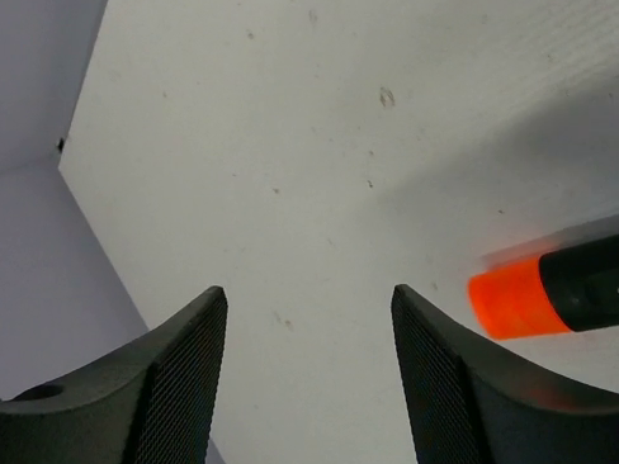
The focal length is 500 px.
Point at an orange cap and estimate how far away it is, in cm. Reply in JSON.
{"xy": [511, 304], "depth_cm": 16.9}
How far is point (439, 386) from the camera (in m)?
0.096
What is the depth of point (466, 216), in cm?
18.8
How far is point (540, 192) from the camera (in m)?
0.162
